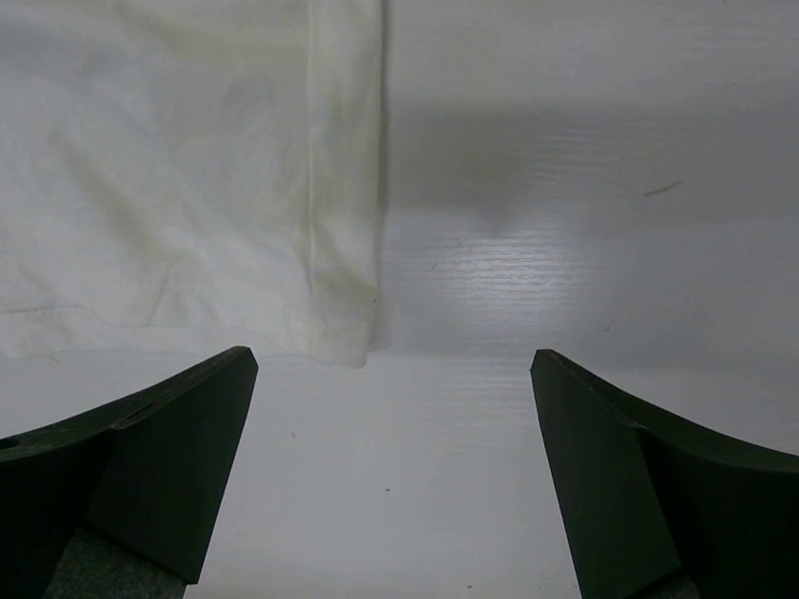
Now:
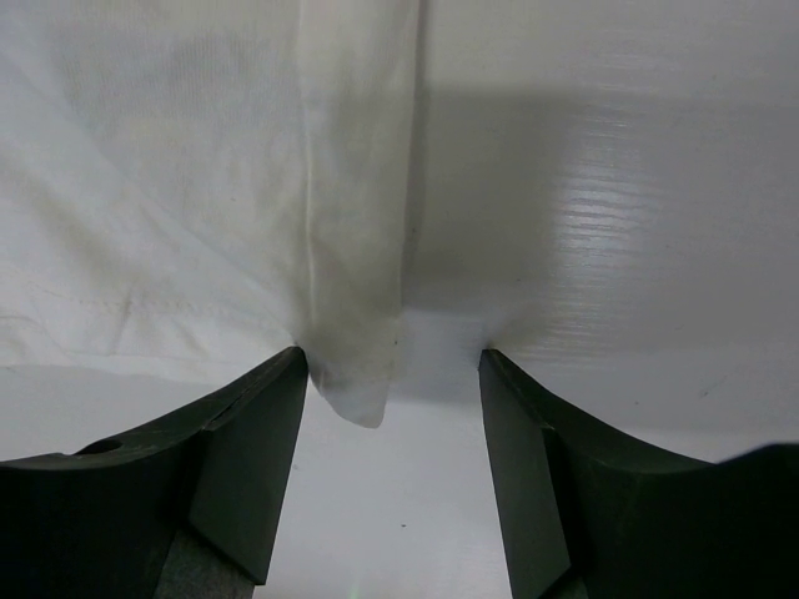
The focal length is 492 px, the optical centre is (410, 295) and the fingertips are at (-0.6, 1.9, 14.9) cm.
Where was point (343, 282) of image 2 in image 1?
[334, 253]
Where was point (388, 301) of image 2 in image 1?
[366, 269]
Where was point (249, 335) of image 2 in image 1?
[257, 304]
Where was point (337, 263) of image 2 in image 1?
[330, 237]
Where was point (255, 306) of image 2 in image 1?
[265, 278]
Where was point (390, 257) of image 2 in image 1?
[366, 233]
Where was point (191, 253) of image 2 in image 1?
[220, 237]
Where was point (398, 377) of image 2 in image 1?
[378, 329]
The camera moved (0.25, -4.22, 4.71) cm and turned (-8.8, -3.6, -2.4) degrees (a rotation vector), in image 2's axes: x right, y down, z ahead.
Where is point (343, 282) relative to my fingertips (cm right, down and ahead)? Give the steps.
Same point in image 1: (334, 253)
Lens distortion: small
Corrected for the turn = (334, 253) rotated by (8.8, 3.6, 2.4) degrees = (367, 173)
Parallax in y = 173 - 282 = -109 px
Pixels from centre = 173 - 295 = -122 px
Depth = (focal length × move down - pixels from centre × move ahead) / parallax = (492 × (-4.22) - (-122) × 4.71) / (-109) = (-2076.24 - (-574.62)) / (-109) = -1501.62 / (-109) = 13.8 cm
Right of the camera = (x - centre x) × depth / focal length = (343 - 410) × 13.8 / 492 = -1.9 cm
Down from the camera = (y - centre y) × depth / focal length = (282 - 295) × 13.8 / 492 = -0.4 cm
From the fingertips = (right, down, depth) - fingertips = (-1.9, -0.4, 13.8) - (-0.6, 1.9, 14.9) = (-1.3, -2.3, -1.1) cm
If I closed now, would that point be between the fingertips? no
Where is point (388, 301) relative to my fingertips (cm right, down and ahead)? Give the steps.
Same point in image 1: (366, 269)
Lens distortion: small
Corrected for the turn = (366, 269) rotated by (8.8, 3.6, 2.4) degrees = (399, 191)
Parallax in y = 191 - 301 = -110 px
Pixels from centre = 191 - 295 = -104 px
Depth = (focal length × move down - pixels from centre × move ahead) / parallax = (492 × (-4.22) - (-104) × 4.71) / (-110) = (-2076.24 - (-489.84)) / (-110) = -1586.4 / (-110) = 14.4 cm
Right of the camera = (x - centre x) × depth / focal length = (388 - 410) × 14.4 / 492 = -0.6 cm
Down from the camera = (y - centre y) × depth / focal length = (301 - 295) × 14.4 / 492 = 0.2 cm
From the fingertips = (right, down, depth) - fingertips = (-0.6, 0.2, 14.4) - (-0.6, 1.9, 14.9) = (0.0, -1.7, -0.5) cm
If I closed now, would that point be between the fingertips? maybe
